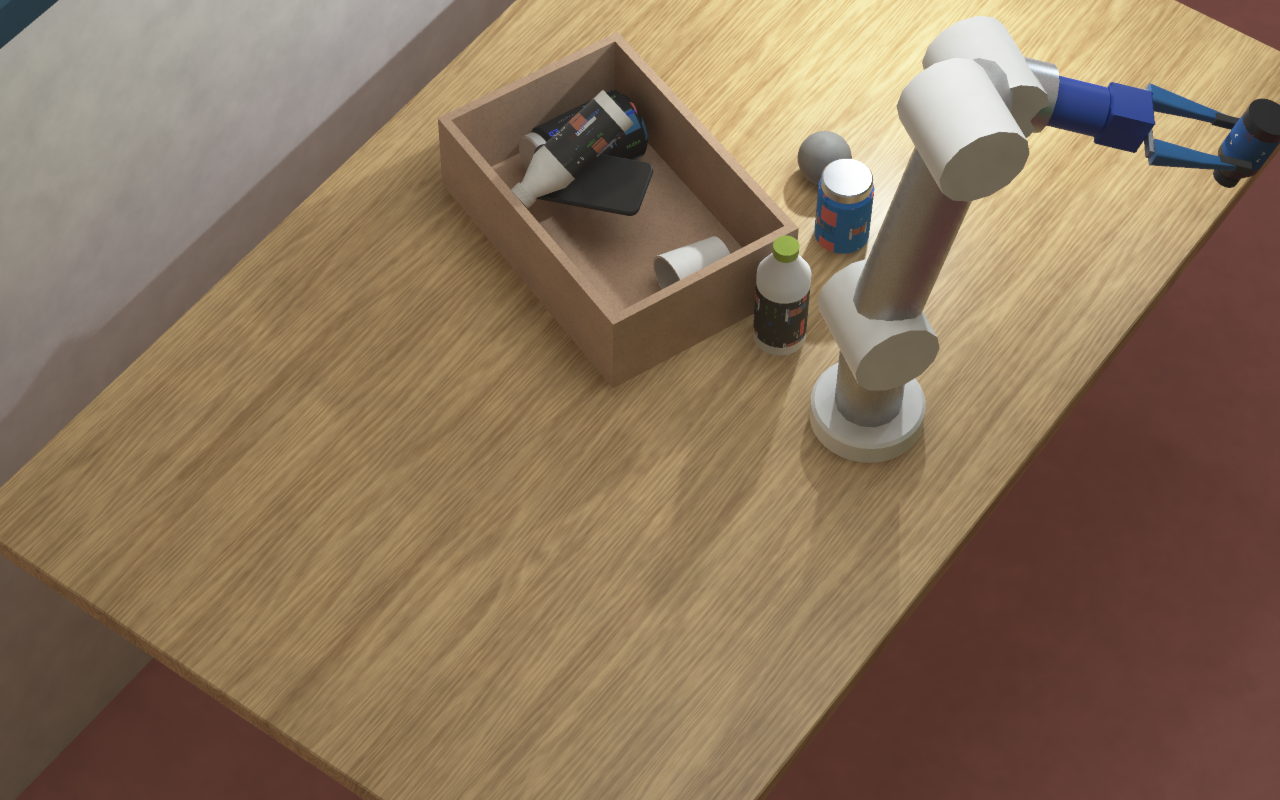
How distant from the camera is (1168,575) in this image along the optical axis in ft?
13.622

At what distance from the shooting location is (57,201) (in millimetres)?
3279

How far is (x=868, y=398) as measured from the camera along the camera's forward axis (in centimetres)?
318.2

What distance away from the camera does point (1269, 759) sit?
156.23 inches

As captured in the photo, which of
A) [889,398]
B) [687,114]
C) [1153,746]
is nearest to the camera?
[889,398]

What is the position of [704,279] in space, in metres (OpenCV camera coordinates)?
(0.074, -0.139, 3.249)

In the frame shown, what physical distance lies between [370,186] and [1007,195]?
786 mm

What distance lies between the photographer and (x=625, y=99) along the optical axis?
11.312 feet

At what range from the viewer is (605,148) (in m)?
3.334

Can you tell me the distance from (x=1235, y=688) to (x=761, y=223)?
3.836 ft

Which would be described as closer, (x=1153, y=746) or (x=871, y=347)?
(x=871, y=347)

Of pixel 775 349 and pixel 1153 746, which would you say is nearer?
pixel 775 349

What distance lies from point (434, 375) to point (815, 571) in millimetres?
514

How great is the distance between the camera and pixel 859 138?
139.26 inches

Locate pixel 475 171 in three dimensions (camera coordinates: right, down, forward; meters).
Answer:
(-0.196, -0.272, 3.362)

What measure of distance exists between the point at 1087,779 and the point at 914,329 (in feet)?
3.656

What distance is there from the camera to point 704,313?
330.1cm

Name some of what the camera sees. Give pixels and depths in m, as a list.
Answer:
- jar (844, 206): 3.351 m
- bottle (1251, 140): 3.087 m
